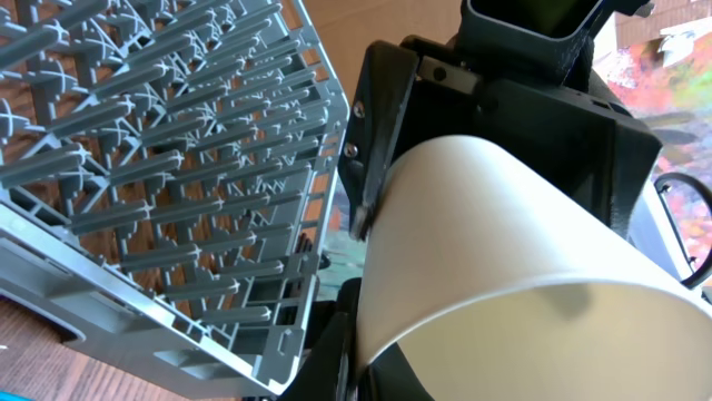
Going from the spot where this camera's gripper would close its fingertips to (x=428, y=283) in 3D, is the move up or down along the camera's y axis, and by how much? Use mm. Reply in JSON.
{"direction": "up", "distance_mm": 18}

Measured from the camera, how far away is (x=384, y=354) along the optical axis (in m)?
0.07

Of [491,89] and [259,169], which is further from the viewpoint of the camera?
[259,169]

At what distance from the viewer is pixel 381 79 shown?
0.13 metres

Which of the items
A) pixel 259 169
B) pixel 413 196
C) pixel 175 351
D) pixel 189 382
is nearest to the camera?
pixel 413 196

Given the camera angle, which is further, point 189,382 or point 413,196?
point 189,382

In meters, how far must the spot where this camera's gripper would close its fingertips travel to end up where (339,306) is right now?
0.37

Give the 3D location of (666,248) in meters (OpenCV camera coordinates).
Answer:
(0.254, 0.039, 0.293)

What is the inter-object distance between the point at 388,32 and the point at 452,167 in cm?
70.2

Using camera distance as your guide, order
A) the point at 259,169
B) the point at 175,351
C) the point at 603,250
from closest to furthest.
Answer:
the point at 603,250, the point at 175,351, the point at 259,169

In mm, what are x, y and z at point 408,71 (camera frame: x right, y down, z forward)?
(19, -48, 135)

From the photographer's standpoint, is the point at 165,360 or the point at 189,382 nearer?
the point at 165,360

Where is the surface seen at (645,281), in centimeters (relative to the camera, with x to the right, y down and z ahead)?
(4.9, 1.3, 6.0)

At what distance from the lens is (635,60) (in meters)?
0.70

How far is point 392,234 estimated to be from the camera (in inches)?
3.69

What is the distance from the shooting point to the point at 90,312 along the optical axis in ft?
0.76

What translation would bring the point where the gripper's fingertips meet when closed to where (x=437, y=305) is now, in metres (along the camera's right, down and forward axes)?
(0.015, -0.015, -0.031)

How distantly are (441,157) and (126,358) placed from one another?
295mm

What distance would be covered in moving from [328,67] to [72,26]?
38.5 cm

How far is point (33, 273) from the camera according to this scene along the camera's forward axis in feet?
0.67

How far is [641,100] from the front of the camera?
750 millimetres

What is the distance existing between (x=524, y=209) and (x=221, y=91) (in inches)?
13.15

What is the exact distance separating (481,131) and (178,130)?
0.27 m

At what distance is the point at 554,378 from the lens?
0.10 meters

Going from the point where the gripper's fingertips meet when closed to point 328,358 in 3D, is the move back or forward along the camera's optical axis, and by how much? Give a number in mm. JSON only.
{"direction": "back", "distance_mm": 27}

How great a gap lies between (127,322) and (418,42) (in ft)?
0.83

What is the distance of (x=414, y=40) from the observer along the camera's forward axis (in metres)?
0.16
